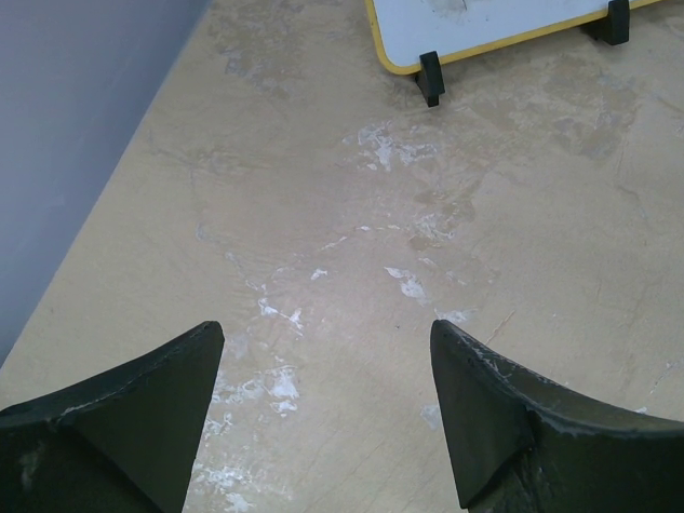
hey which is further back, the spot at 540,394 or the spot at 575,266
Answer: Seen from the camera, of the spot at 540,394 and the spot at 575,266 the further one is the spot at 575,266.
How much distance separates the camera from the whiteboard at 483,17? [centimeters]
Answer: In camera coordinates, the whiteboard at 483,17 has a depth of 31.6 centimeters.
How far is the spot at 118,272 from me, looking through this camera? [centimeters]
Answer: From where the picture was taken, the spot at 118,272 is about 36.2 centimeters away.
Quick one: depth of the spot at 220,444? [centimeters]
Answer: Looking through the camera, the spot at 220,444 is about 31.5 centimeters away.
Say which is more distant from the camera: the spot at 384,25 or the spot at 387,82.
Answer: Between the spot at 384,25 and the spot at 387,82, the more distant from the lens is the spot at 387,82.
I'd like the distance from the camera to the spot at 90,416. [centimeters]
Answer: Relative to the camera, the spot at 90,416 sits at a depth of 7.1 centimeters.
Using depth, how far is the whiteboard at 483,17 from the spot at 384,25? [centimeters]
Answer: The straight-line distance between the whiteboard at 483,17 and the spot at 384,25 is 7.6 centimeters.
